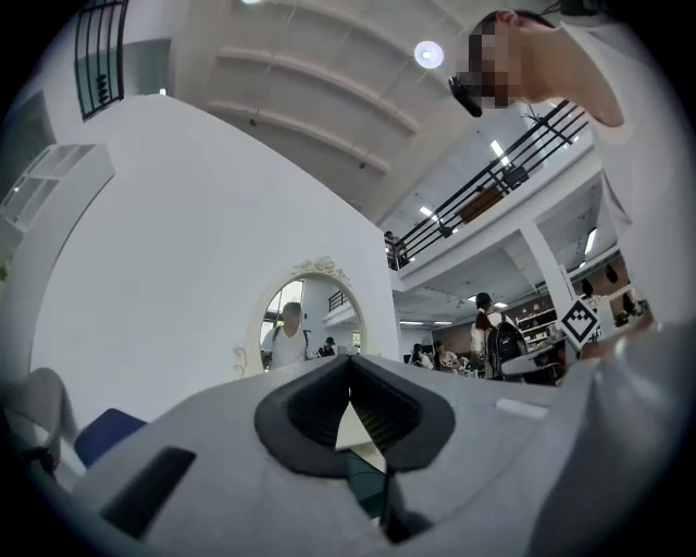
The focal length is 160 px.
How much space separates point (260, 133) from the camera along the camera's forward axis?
3337 millimetres

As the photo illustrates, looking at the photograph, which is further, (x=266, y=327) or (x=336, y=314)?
(x=336, y=314)

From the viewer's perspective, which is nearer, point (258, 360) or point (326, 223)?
point (258, 360)

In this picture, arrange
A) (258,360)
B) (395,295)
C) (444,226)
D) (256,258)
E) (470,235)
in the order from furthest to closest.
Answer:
(395,295), (444,226), (470,235), (256,258), (258,360)

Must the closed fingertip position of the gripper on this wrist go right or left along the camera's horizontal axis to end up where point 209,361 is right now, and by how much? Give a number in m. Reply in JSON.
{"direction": "left", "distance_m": 0.491}

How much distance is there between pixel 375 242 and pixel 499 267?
3.723 meters

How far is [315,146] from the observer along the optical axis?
3956 millimetres

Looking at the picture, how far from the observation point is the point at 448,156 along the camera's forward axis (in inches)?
137.84

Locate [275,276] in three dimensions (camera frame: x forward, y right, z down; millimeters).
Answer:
(671, -312, 6)

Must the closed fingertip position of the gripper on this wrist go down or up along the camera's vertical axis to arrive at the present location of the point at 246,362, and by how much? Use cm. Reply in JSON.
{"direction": "down", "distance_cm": 25.4}

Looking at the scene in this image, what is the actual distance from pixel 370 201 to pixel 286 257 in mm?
5701

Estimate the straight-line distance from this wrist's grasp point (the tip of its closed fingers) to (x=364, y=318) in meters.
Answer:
0.705

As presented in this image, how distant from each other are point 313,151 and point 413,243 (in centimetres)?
390.5

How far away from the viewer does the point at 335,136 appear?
3882 millimetres

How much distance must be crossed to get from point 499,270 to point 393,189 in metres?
3.738

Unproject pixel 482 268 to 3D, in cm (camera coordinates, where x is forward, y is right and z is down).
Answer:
(302.6, 296.0, -16.1)

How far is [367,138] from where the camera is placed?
12.943 feet

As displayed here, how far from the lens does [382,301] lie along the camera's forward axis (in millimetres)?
923

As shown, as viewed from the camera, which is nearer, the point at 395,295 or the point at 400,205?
the point at 395,295

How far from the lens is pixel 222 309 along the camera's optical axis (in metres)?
0.520

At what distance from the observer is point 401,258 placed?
3.974 m

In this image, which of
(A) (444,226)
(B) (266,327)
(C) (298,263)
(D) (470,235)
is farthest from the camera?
(A) (444,226)

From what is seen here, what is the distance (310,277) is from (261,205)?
49.2cm

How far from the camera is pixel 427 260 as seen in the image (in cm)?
295.1

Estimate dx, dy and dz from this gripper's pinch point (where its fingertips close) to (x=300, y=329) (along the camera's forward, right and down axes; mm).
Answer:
(551, -209, 175)

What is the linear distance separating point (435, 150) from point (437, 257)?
9.989 feet

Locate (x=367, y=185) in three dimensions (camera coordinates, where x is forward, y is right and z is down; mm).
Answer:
(5197, 647, -3098)
